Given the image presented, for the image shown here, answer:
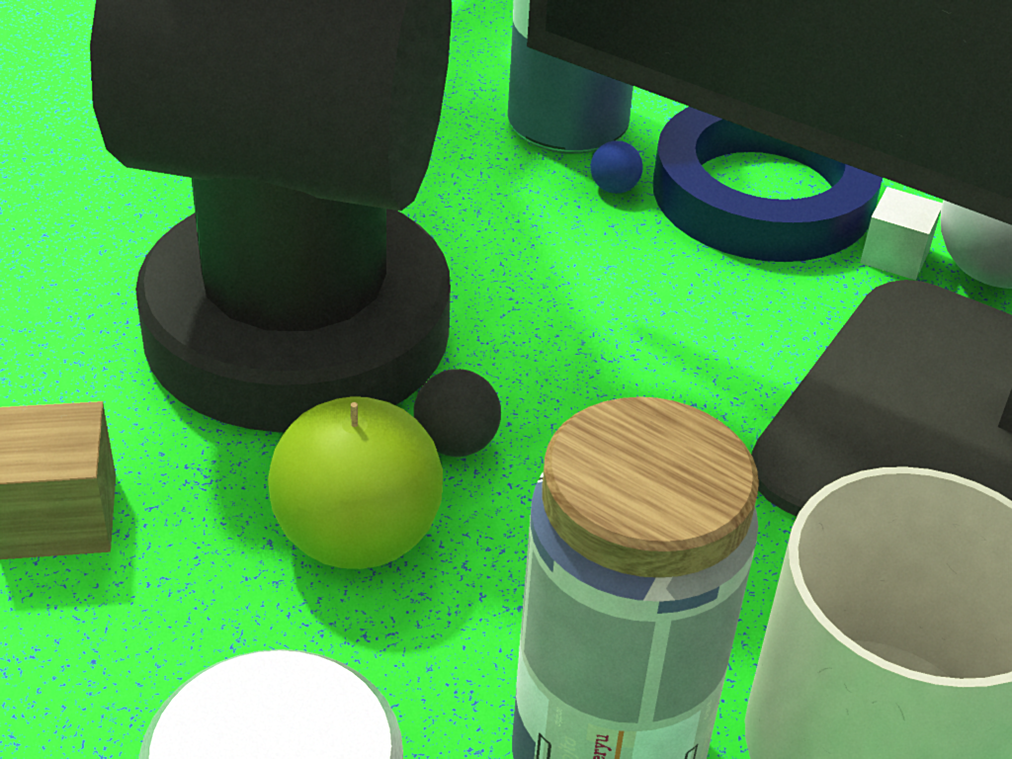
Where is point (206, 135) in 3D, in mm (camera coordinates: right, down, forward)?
(-112, -91, 578)

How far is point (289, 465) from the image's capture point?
1.879 feet

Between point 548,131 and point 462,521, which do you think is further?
point 548,131

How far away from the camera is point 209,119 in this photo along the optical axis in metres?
0.57

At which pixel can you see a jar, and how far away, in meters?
[632,583], 0.436 meters

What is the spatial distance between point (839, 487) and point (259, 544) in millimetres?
230

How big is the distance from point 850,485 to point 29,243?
423mm

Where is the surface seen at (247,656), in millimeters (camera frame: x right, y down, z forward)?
(-88, 94, 527)

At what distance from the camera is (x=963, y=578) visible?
0.55m

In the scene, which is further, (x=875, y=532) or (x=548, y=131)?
(x=548, y=131)

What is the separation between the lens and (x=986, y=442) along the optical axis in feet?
2.16

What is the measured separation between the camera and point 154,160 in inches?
23.60

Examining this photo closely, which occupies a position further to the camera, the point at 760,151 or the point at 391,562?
the point at 760,151

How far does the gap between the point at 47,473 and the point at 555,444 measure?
223 millimetres

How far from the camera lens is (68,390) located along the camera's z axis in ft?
2.20

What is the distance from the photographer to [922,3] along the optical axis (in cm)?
56.5

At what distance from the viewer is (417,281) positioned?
68.1 cm
